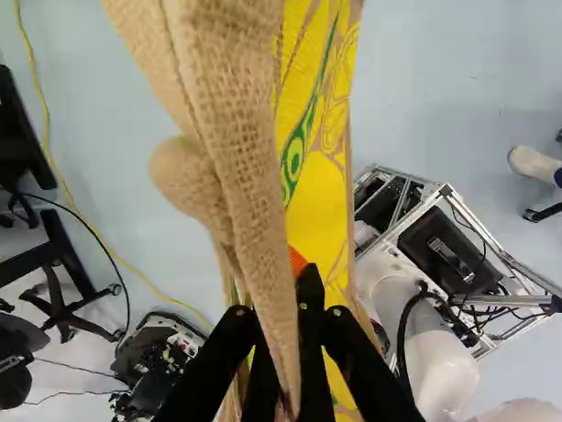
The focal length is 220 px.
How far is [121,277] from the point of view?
1.324m

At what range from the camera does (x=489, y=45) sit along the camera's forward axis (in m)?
0.841

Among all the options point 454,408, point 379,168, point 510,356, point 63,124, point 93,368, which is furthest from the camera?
point 93,368

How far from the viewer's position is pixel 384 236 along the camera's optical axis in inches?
21.52

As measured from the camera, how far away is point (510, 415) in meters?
0.232

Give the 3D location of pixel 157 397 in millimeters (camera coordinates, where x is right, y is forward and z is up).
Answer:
(-675, 1161, -1020)

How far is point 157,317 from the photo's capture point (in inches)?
51.57

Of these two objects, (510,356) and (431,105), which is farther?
(510,356)

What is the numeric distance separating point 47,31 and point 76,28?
0.151m

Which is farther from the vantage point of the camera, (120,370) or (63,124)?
(120,370)

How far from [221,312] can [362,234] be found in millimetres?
1069

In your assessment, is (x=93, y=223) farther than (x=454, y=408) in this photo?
Yes

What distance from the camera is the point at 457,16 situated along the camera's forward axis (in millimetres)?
825

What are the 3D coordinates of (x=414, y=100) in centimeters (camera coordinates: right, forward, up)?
(56.8, 92.6, 46.7)

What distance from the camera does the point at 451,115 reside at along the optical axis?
92.8 cm

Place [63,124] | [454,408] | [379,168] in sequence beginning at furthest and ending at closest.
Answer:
[63,124] > [379,168] > [454,408]

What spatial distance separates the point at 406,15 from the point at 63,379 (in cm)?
317.0

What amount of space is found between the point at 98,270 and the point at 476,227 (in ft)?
5.881

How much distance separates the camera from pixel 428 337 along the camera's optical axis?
1.218 feet

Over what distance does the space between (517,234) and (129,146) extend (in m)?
1.959

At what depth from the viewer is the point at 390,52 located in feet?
2.898

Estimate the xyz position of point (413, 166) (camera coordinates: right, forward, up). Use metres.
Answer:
(0.612, 1.004, 0.204)

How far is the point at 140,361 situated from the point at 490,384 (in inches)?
85.99
